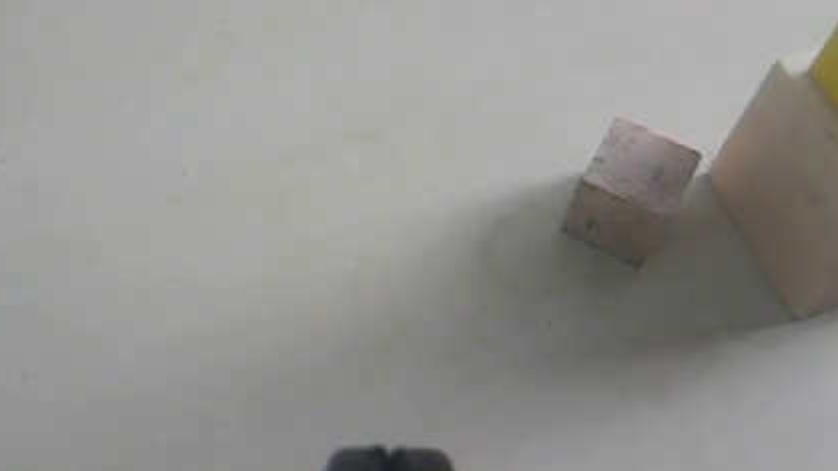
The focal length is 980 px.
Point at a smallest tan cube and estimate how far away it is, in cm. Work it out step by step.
Pixel: (634, 185)
Endpoints: (601, 249), (657, 137)
Size in the image = sqrt((657 - 601)^2 + (249 - 137)^2) = 125 px
Physical size ≈ 5.2 cm
Distance = focal length * physical size / size in the image = 980 * 5.2 / 125 = 40.8 cm
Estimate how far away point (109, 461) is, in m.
0.373
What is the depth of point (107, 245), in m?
0.418
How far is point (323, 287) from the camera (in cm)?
41.4
